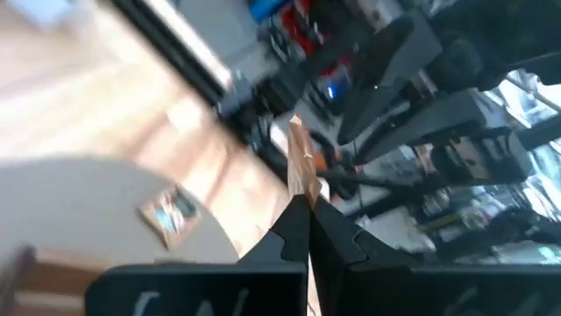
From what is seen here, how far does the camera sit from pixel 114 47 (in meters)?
0.46

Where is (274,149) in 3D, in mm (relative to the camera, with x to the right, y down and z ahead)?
(-19, -26, 669)

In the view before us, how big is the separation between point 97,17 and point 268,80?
0.30 metres

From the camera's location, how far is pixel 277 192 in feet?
2.07

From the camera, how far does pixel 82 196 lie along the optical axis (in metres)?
0.31

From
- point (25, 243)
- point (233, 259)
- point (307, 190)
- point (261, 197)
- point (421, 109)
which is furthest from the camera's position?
point (261, 197)

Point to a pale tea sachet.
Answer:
[301, 164]

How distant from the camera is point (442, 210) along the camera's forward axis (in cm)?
462.3

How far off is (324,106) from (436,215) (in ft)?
8.86

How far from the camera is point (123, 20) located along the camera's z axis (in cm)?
50.3

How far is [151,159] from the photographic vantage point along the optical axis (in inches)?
15.99

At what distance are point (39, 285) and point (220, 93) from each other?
458mm

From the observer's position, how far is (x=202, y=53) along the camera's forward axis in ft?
2.15

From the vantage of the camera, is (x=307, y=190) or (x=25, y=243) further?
(x=25, y=243)

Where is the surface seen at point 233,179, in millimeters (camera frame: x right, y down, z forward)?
(-92, 35, 531)

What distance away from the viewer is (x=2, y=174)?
26.3cm

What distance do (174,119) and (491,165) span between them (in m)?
0.45
